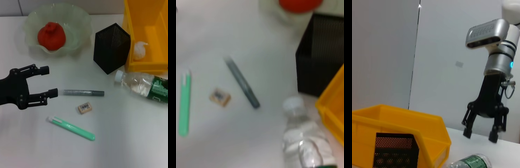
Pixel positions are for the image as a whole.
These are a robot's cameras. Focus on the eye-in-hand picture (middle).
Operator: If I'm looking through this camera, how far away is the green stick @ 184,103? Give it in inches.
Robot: 14.5 inches
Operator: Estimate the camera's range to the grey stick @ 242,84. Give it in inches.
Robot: 14.1 inches
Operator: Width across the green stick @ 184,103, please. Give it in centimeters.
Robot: 1.7 centimeters
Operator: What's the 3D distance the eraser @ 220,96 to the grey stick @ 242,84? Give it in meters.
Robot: 0.042 meters
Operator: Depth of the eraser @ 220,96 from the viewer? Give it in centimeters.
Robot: 35.4 centimeters
